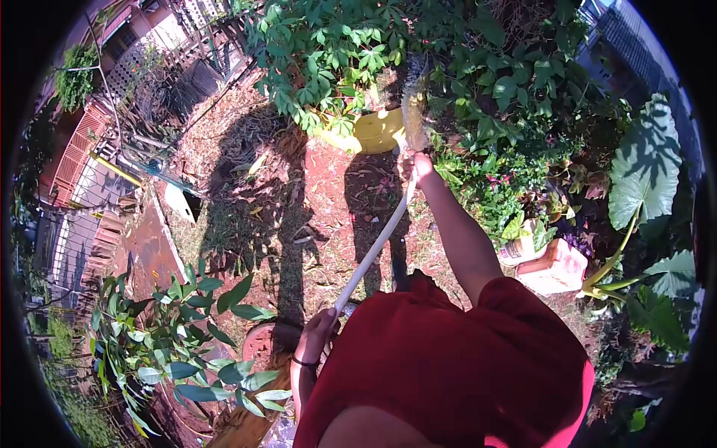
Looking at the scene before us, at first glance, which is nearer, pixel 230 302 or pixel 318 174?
pixel 230 302

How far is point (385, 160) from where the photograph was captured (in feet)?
5.51

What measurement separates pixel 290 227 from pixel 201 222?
880 mm

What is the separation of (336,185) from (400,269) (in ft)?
2.44

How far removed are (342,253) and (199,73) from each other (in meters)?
2.22

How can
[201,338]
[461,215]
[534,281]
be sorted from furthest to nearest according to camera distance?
1. [534,281]
2. [201,338]
3. [461,215]

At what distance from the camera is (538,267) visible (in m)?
1.24

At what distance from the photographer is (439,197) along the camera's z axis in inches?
19.13

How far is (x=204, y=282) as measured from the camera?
0.63 metres

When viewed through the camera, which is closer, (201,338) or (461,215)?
(461,215)

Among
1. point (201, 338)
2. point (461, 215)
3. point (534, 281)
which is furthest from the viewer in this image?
point (534, 281)

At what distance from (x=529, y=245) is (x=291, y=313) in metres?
1.69

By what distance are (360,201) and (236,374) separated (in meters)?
1.32

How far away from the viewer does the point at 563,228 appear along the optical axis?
1.24m

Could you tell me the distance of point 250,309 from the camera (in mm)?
748

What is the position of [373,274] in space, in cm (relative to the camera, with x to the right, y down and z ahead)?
(7.5, 29.8, 152.8)

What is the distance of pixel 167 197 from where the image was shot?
1.42m

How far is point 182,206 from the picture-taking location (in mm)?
1446

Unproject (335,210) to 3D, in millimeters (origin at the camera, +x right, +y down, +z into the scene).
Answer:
(-189, -142, 1641)

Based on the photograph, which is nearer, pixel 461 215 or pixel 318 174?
pixel 461 215

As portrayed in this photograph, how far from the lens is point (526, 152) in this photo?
3.090 feet

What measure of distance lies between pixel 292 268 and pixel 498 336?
4.936 ft

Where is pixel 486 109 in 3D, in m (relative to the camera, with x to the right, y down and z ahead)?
(0.720, -0.698, 1.044)
